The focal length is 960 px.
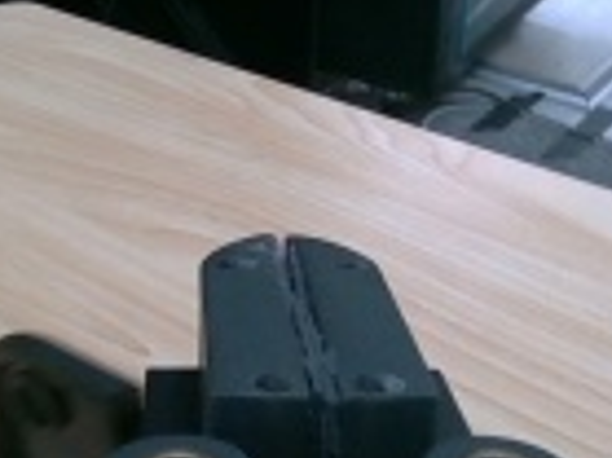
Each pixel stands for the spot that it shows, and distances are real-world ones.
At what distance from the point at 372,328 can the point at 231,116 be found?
0.396 meters

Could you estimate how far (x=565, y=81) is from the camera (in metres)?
1.774

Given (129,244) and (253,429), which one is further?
(129,244)

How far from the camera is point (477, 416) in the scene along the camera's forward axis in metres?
0.322

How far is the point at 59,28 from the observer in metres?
0.570

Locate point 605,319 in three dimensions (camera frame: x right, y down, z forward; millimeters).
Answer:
(107, 33, 358)

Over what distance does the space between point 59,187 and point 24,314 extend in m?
0.087

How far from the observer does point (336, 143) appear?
0.458 metres

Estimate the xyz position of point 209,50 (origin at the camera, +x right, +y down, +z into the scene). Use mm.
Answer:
(-157, -281, 1520)

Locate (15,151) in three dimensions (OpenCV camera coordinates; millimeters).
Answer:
(-144, -38, 462)

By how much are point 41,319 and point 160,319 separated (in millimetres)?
47

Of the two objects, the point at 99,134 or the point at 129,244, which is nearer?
the point at 129,244

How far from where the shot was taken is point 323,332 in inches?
3.55

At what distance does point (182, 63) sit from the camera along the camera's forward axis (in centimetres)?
52.6

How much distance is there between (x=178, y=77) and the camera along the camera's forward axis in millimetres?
514

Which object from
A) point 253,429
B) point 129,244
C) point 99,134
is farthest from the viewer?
point 99,134

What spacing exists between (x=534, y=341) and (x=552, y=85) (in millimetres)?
1489

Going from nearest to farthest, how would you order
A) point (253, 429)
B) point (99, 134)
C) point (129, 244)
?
1. point (253, 429)
2. point (129, 244)
3. point (99, 134)

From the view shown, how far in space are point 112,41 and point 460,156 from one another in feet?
0.734

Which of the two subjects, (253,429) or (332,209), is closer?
(253,429)

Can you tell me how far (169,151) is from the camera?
457 millimetres

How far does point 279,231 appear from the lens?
1.325 ft

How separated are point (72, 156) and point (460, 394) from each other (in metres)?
0.228
